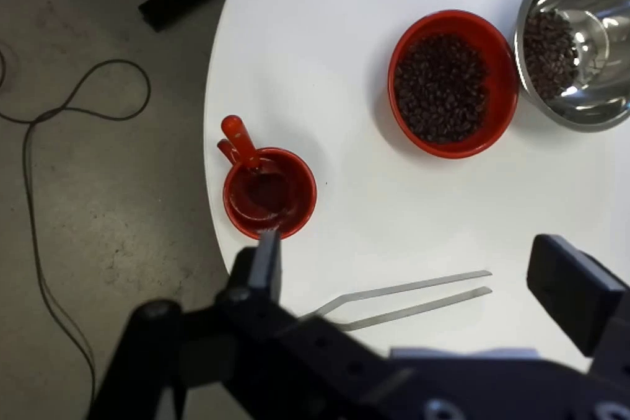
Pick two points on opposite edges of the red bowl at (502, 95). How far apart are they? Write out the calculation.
Physical span ~ 15.8 cm
Edge pixels: (429, 15), (475, 154)
Apparent span = sqrt((475 - 429)**2 + (154 - 15)**2) = 146 px
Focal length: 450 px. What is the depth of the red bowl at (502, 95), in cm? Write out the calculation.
Depth = focal length * physical span / apparent span = 450 * 15.8 / 146 = 48.7 cm
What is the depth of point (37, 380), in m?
1.18
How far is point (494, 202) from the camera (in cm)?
58.5
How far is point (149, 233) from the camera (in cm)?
120.8
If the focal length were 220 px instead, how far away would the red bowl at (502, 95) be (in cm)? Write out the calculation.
Depth = focal length * physical span / apparent span = 220 * 15.8 / 146 = 23.8 cm
